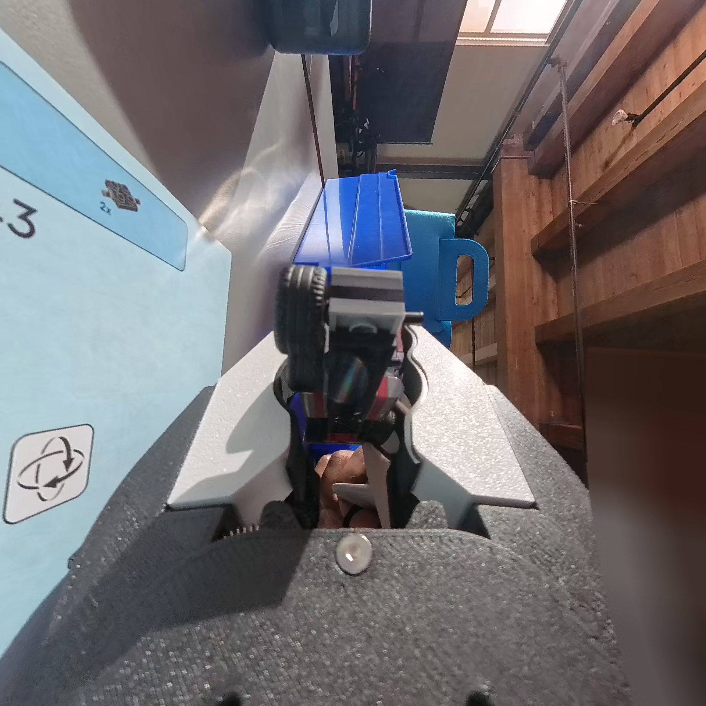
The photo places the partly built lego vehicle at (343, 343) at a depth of 8.5 cm.
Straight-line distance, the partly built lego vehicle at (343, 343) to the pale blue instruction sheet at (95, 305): 6.0 cm.
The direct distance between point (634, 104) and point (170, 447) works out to 473.8 cm.
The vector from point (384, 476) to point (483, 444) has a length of 9.4 cm.
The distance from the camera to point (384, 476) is 15.6 cm.
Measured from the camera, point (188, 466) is 6.9 cm away.
